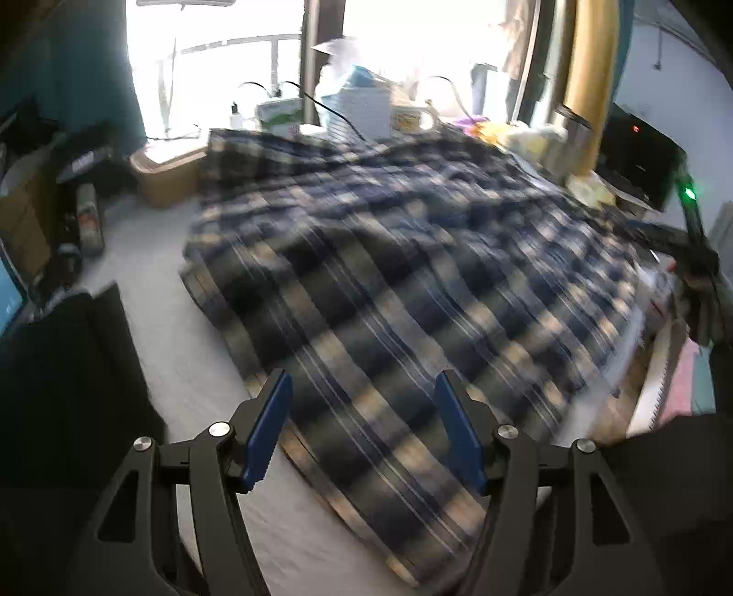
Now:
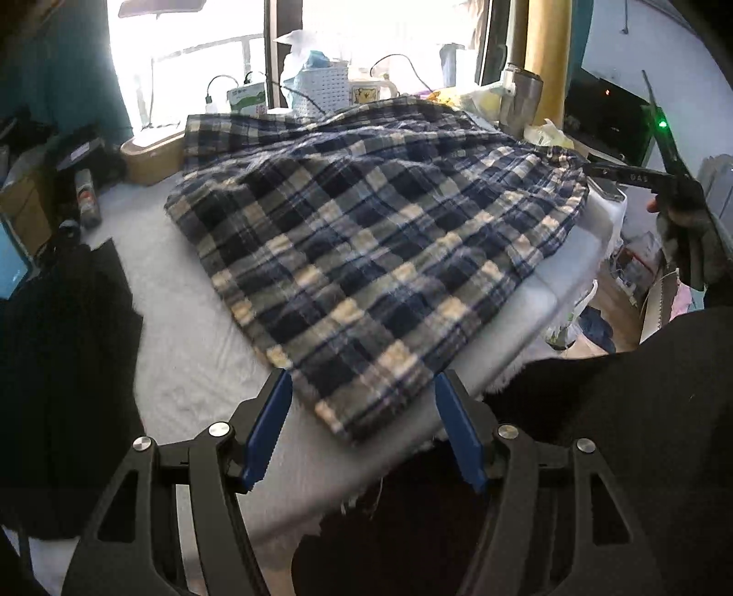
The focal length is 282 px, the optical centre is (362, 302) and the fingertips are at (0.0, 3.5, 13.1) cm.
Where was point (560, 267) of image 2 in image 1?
[608, 374]
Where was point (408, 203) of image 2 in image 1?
[474, 299]
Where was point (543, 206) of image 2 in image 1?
[600, 303]
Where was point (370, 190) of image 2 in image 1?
[434, 276]
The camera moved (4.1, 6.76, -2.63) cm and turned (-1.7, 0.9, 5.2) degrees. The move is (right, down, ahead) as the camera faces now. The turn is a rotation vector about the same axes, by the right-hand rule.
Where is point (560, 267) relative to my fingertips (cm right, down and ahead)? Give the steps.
In image 1: (608, 374)
Lens distortion: too large to triangulate
Depth by eye ≈ 20.9 cm
Right of the camera ≈ 18.0 cm
Down from the camera ≈ -3.1 cm
From the fingertips = (right, down, depth) - fingertips = (18.0, -3.1, 20.9) - (0.0, 3.5, 13.1) = (18.0, -6.6, 7.8) cm
Would closing now pinch that exact spot? no
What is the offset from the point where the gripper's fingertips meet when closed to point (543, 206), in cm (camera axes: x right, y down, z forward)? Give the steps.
In image 1: (600, 303)
Lens distortion: too large to triangulate
Depth by eye ≈ 23.0 cm
Right of the camera ≈ 18.3 cm
Down from the camera ≈ -9.7 cm
From the fingertips = (right, down, depth) - fingertips = (18.3, -9.7, 23.0) - (0.0, 3.5, 13.1) = (18.3, -13.2, 9.9) cm
Would closing now pinch that exact spot? no
